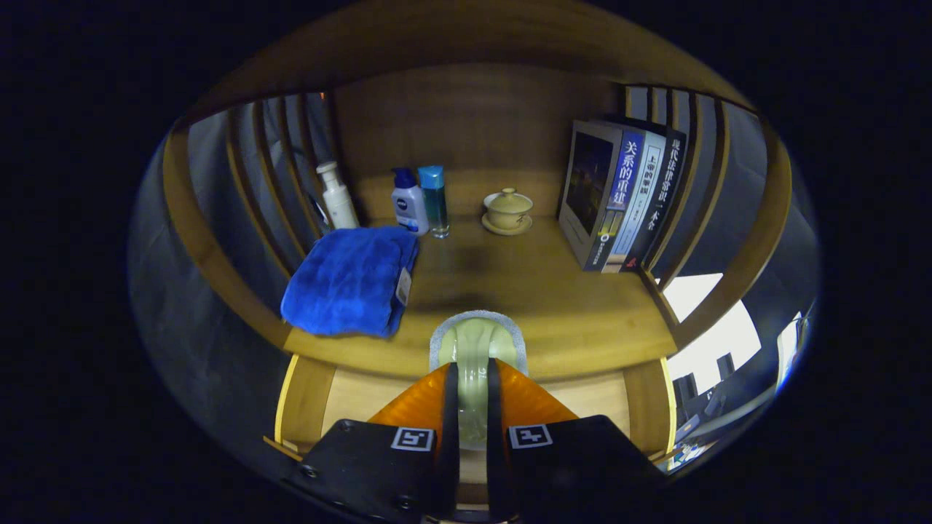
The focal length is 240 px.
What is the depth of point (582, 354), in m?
0.24
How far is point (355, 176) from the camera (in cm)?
41.6
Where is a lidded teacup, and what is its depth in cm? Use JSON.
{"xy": [508, 212], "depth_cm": 37.1}
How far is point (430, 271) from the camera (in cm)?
35.9
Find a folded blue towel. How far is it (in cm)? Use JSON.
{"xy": [349, 281], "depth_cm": 26.6}
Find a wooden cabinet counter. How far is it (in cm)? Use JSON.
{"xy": [554, 290], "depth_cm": 31.9}
